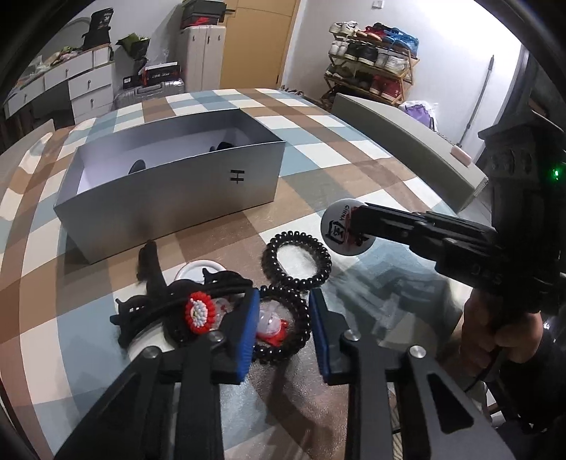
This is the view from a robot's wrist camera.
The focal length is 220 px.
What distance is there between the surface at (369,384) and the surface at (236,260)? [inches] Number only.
5.0
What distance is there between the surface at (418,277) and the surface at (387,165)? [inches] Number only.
8.8
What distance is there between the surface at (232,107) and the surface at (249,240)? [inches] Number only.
14.0
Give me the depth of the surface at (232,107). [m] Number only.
0.380
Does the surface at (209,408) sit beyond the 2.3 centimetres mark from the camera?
Yes
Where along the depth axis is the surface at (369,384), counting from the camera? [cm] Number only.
5.1
